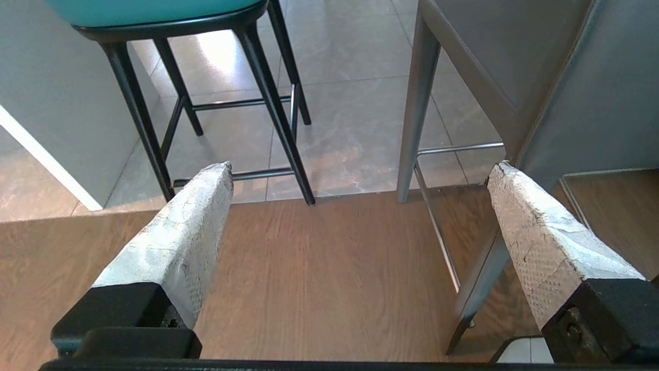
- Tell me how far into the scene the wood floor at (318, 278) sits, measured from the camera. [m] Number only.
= 0.836
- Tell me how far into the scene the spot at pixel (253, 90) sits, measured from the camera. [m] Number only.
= 1.406
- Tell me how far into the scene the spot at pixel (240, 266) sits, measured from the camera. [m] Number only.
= 0.871
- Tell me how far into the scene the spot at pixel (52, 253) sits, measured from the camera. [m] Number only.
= 0.940
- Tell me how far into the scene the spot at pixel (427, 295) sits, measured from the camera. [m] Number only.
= 0.792
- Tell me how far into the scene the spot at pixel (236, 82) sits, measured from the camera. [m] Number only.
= 1.459
